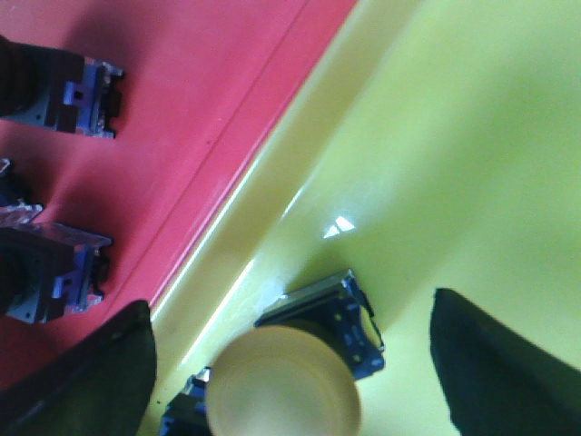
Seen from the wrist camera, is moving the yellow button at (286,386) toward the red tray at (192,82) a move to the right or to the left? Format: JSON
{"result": "left"}
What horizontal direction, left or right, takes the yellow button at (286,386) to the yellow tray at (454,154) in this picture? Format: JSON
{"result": "right"}
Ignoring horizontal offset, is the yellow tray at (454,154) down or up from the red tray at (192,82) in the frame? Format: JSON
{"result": "down"}
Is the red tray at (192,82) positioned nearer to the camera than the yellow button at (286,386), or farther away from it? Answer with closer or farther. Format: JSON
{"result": "farther"}
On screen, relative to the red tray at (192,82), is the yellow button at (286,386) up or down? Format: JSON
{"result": "down"}
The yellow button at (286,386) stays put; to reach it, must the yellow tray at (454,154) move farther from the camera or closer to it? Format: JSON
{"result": "closer"}
